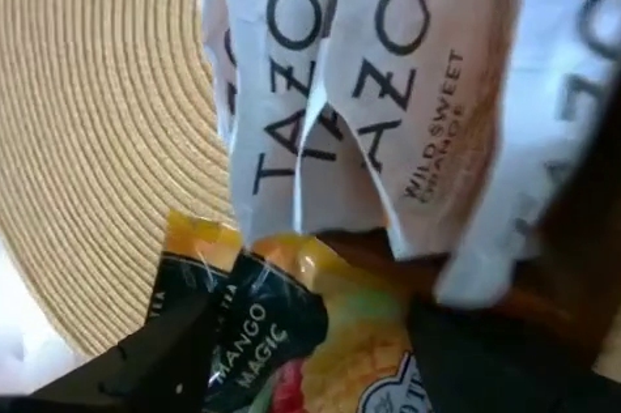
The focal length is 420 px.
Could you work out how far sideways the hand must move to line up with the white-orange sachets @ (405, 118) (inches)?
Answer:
Right by 0.4 in
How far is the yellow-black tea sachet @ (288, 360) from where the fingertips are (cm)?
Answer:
Roughly 1.4 cm
